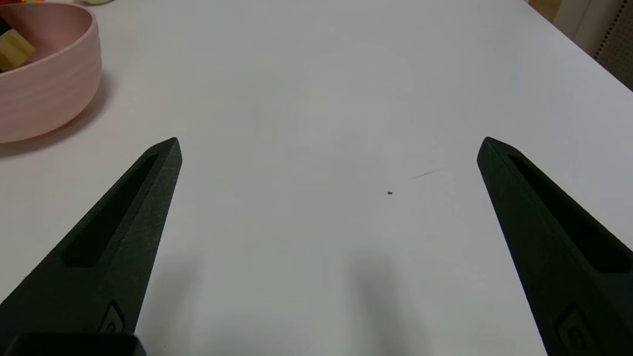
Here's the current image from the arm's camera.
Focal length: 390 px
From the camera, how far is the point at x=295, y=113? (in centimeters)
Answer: 34.4
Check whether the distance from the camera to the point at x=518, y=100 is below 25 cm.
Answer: Nope
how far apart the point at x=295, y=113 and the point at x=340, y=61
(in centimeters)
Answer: 11.0
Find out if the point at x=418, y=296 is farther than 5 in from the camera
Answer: Yep
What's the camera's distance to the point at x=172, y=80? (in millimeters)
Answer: 385
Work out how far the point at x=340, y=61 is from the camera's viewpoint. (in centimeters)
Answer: 41.7
